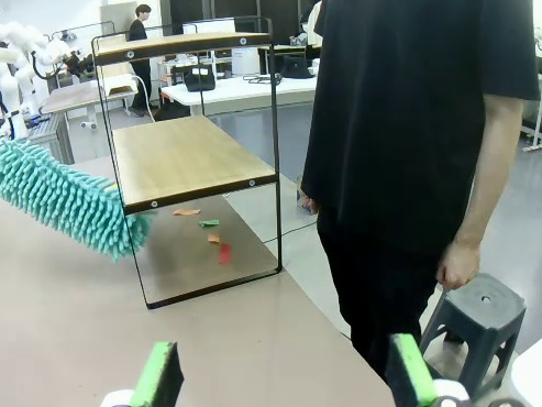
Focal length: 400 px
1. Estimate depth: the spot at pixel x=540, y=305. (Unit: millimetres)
1617 millimetres
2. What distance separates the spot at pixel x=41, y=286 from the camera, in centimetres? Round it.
58 centimetres
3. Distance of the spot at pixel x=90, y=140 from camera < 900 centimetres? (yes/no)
yes
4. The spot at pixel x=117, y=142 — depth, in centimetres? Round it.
71 centimetres
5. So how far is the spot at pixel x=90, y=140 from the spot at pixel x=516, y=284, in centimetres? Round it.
386 centimetres
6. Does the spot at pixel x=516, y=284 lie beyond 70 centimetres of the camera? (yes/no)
yes
